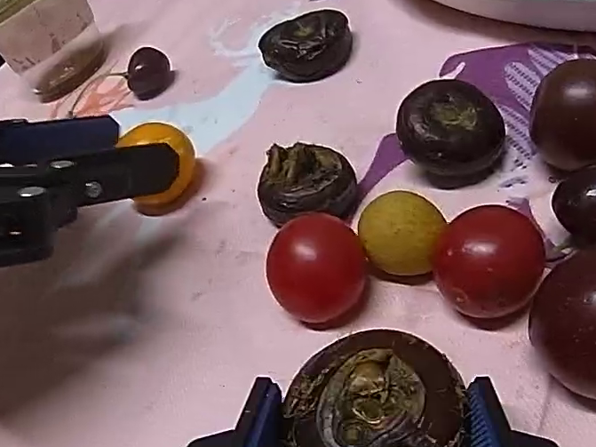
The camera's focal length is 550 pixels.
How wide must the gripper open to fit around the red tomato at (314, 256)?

About 2.9 centimetres.

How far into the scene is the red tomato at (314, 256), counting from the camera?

Looks like 15.1 centimetres.

